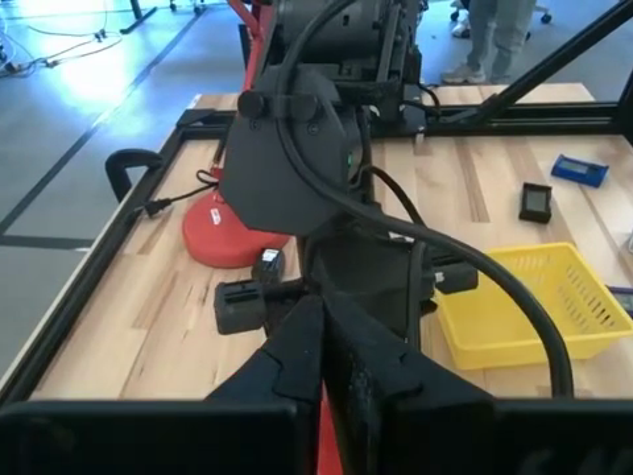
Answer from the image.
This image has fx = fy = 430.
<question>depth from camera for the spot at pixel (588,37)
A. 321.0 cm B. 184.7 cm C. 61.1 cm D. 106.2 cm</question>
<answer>C</answer>
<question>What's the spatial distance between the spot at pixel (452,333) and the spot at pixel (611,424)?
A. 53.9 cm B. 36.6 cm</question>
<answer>B</answer>
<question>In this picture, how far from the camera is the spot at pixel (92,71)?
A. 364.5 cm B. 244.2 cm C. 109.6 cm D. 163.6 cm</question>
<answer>A</answer>
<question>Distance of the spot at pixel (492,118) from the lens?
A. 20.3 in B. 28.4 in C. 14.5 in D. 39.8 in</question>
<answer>B</answer>
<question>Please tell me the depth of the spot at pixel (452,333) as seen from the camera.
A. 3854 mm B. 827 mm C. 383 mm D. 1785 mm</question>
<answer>C</answer>
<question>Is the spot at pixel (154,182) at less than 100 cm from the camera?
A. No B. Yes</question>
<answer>B</answer>
